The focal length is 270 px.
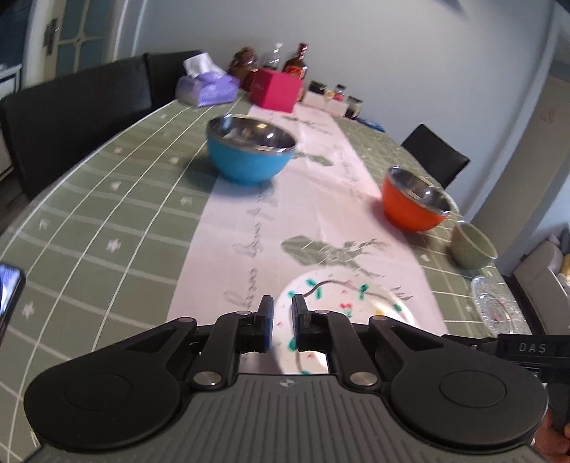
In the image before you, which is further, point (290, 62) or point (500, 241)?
point (500, 241)

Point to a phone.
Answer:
(9,296)

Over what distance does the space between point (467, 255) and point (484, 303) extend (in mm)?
86

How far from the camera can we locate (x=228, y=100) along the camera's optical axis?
0.674 metres

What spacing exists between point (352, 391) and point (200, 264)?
206mm

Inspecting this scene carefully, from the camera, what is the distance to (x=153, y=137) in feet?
1.333

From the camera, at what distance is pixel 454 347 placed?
65 mm

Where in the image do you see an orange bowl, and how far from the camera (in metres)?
(413, 203), 0.357 metres

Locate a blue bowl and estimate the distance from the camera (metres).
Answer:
(249, 157), 0.311 metres

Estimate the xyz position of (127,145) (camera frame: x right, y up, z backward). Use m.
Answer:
(-0.261, 0.152, -0.362)

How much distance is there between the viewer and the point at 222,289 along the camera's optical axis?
0.226 meters

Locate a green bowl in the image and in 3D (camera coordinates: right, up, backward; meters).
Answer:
(472,249), at (0.300, -0.020, -0.351)

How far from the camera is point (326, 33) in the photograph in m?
0.880

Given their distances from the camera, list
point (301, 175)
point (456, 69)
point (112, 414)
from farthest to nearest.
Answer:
point (456, 69), point (301, 175), point (112, 414)

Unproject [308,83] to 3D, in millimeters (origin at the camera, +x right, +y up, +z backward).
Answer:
(99, 674, -1024)

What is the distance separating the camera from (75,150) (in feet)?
0.972

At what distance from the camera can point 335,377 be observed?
61 millimetres

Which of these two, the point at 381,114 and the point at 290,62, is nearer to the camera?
the point at 290,62

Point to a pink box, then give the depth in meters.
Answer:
[274,89], 0.714 meters

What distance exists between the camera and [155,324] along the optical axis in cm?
17.8

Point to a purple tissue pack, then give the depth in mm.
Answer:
[207,89], 582 mm

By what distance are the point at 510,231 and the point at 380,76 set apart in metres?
2.072

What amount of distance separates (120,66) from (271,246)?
0.514m
